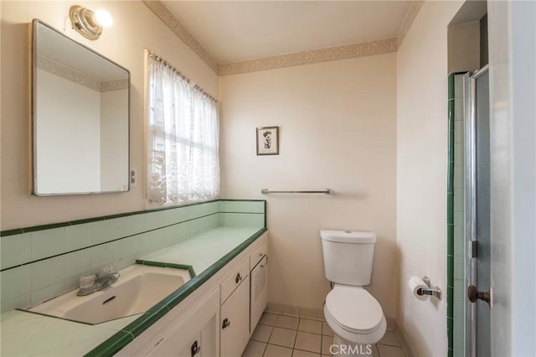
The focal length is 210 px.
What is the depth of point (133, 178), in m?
1.227
